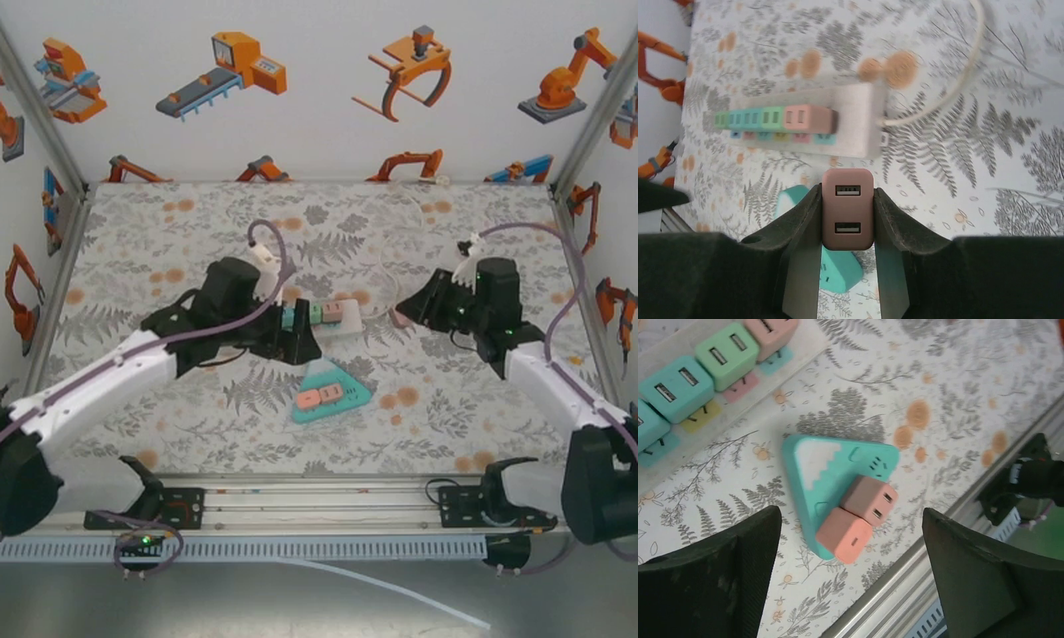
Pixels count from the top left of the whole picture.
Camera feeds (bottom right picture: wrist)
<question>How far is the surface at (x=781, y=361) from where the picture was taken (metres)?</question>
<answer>It's 0.242 metres away.</answer>
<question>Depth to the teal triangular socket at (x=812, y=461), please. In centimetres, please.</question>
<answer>It's roughly 24.5 centimetres from the lens.</answer>
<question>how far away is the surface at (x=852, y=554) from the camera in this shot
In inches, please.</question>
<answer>Close to 9.4 inches.</answer>
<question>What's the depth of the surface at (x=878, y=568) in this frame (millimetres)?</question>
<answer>347 millimetres or so.</answer>
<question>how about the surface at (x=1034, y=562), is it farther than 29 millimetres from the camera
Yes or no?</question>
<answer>yes</answer>
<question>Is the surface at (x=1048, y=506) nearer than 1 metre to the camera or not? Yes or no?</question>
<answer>yes</answer>
